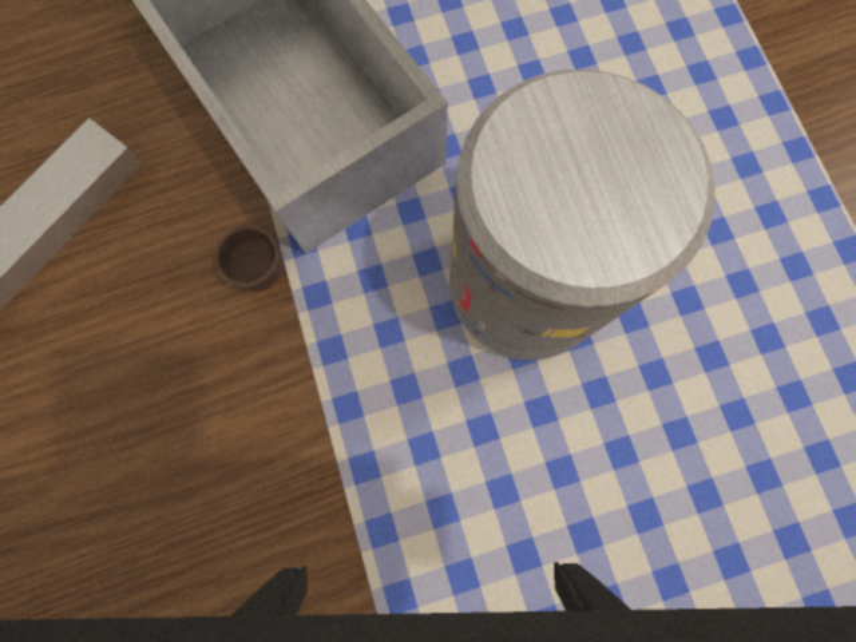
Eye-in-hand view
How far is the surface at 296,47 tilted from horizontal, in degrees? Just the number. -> 0
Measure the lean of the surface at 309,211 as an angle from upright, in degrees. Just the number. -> 0
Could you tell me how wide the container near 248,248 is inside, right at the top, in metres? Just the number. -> 0.026
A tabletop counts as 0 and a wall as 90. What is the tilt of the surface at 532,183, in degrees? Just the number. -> 0
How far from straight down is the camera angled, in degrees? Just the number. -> 13
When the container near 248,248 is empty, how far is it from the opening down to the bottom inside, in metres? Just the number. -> 0.011
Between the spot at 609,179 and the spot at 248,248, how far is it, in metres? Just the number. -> 0.177
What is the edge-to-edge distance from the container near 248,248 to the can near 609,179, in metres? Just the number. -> 0.080
